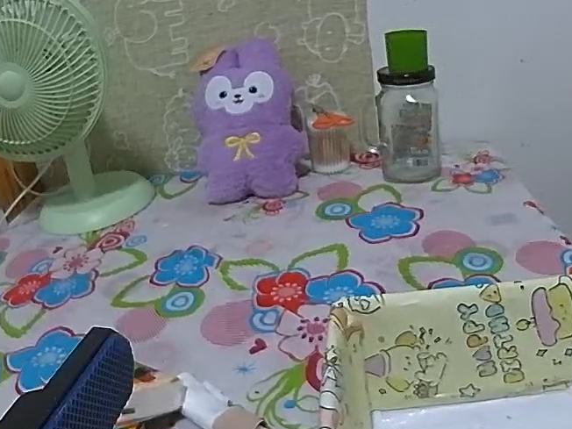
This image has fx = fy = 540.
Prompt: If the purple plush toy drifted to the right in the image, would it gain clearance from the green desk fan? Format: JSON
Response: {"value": "yes"}

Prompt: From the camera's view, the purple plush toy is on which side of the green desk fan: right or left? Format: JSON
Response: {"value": "right"}

